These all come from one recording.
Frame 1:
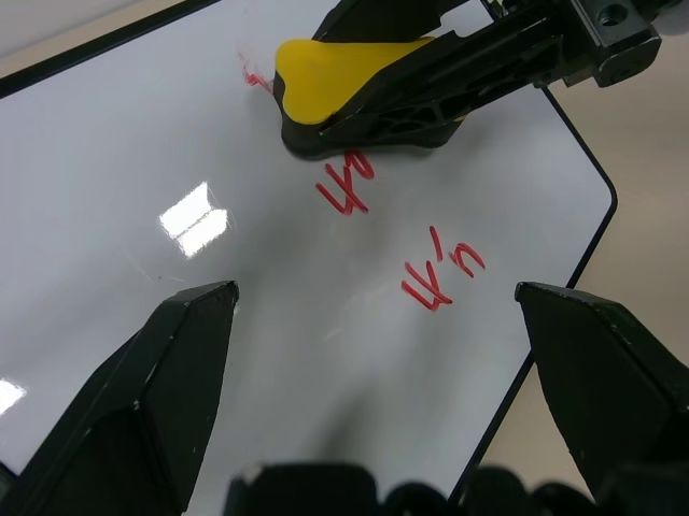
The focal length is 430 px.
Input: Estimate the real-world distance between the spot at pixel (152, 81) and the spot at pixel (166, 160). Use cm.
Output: 2.8 centimeters
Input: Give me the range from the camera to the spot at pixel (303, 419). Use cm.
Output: 13.2 centimeters
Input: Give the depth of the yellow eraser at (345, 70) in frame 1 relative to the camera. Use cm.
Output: 14.5 centimeters
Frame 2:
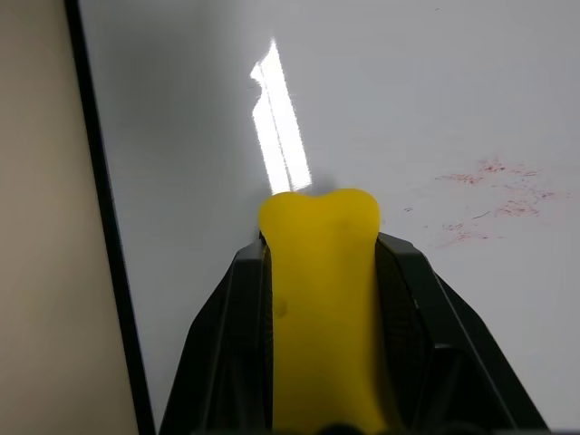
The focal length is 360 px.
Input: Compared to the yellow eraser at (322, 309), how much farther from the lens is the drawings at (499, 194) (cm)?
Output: 3.7 centimeters
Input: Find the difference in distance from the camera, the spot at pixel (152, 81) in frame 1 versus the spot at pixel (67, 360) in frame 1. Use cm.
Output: 2.8 centimeters
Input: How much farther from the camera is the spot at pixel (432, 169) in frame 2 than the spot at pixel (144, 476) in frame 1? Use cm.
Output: 5.7 centimeters
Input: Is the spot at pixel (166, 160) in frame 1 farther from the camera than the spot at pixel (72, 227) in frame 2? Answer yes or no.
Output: yes
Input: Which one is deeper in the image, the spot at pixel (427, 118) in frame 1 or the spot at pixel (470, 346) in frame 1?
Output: the spot at pixel (470, 346) in frame 1
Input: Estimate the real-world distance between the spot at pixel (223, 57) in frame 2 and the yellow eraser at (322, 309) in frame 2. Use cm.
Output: 8.9 centimeters
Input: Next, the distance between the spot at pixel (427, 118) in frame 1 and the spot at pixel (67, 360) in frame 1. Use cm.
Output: 12.5 centimeters
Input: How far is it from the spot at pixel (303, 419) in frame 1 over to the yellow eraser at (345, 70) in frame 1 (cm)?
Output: 11.7 centimeters
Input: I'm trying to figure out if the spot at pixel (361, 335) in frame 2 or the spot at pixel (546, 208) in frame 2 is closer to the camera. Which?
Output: the spot at pixel (361, 335) in frame 2
